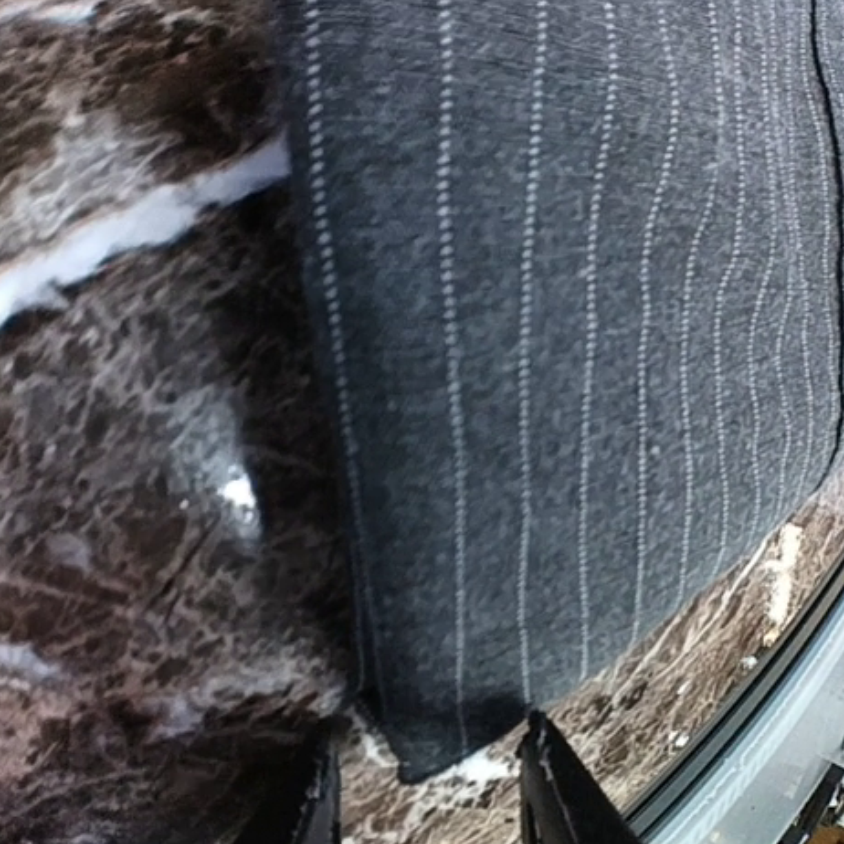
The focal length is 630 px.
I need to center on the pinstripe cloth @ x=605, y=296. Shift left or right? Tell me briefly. I'd say right.
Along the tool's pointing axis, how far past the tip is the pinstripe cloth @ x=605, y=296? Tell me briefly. Looks like 19mm.
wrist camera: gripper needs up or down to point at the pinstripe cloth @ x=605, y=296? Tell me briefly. Up, in its own frame.
